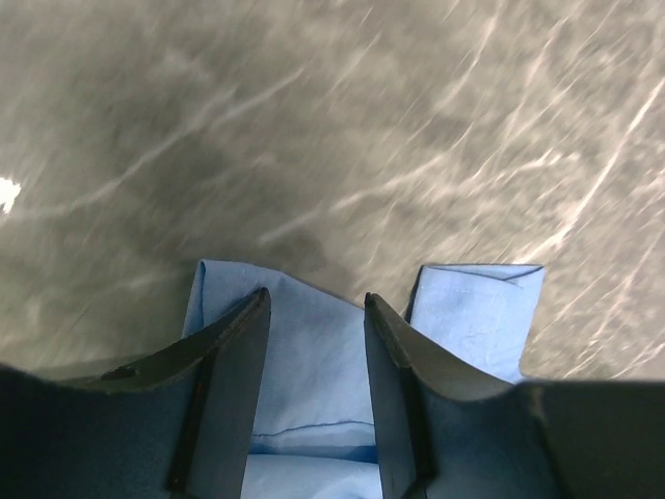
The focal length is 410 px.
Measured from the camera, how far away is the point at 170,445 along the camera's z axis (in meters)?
0.064

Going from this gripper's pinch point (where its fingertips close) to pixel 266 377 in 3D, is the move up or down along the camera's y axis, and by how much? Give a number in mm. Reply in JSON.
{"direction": "down", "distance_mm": 33}

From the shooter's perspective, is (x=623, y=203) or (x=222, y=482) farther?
(x=623, y=203)

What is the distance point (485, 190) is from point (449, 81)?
0.181 ft

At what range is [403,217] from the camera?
168 millimetres

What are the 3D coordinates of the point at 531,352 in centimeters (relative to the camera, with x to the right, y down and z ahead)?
(13.3, 6.7, 26.9)

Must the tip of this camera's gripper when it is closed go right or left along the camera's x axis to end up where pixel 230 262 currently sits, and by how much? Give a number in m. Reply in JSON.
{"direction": "left", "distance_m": 0.029}

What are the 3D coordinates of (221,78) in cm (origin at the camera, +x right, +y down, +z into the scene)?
(-3.1, -4.9, 11.5)

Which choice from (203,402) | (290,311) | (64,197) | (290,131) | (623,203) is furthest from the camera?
(623,203)

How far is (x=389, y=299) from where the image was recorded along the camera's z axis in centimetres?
18.4

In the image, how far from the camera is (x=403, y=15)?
131 millimetres

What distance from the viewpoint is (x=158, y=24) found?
10.3 cm

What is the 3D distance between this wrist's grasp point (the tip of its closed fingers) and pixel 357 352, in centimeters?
4.6

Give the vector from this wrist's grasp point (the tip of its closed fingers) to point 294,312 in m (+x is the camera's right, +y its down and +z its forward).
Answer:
(-0.008, 0.006, 0.009)

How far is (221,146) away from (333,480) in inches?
6.81

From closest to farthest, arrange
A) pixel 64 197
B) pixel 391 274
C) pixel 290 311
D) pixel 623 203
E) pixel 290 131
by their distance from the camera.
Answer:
pixel 64 197 < pixel 290 131 < pixel 290 311 < pixel 391 274 < pixel 623 203

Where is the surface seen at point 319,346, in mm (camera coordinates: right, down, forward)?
(-5, 40, 171)

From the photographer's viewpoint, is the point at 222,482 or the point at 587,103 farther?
the point at 587,103

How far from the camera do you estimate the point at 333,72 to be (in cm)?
12.9

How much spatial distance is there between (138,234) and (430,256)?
121 mm

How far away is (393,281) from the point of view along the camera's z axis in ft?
0.592

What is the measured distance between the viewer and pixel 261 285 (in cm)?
14.7

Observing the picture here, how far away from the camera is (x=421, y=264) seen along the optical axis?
0.184 meters

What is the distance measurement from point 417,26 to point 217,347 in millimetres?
120

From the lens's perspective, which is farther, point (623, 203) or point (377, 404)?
point (623, 203)

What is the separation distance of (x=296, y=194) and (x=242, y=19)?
0.180 ft

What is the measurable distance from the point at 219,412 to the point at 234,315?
31mm
